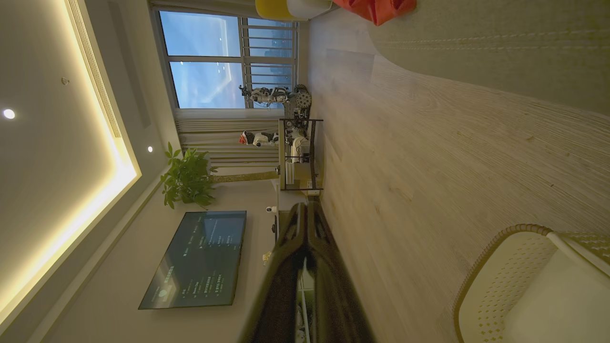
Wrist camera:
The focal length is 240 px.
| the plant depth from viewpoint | 11.4 ft |
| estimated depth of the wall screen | 8.1 ft |
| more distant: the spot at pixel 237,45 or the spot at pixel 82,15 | the spot at pixel 237,45 |
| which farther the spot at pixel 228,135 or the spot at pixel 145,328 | the spot at pixel 228,135 |
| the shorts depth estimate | no shorts in view |
